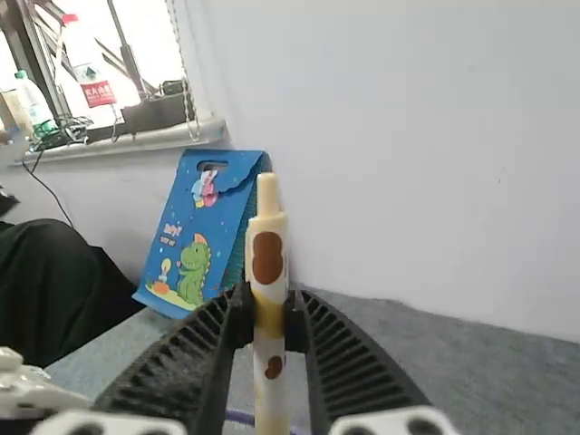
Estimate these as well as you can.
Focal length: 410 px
### Which one is more in the foreground, the pen near (267, 255) or pixel (205, 246)?
The pen near (267, 255).

### Which is nearer in depth, pixel (517, 181) or the blue paper gift bag near (204, 231)?
Pixel (517, 181).

### Give me the direct distance from the blue paper gift bag near (204, 231) to the pen near (267, 255).
20.0 inches.

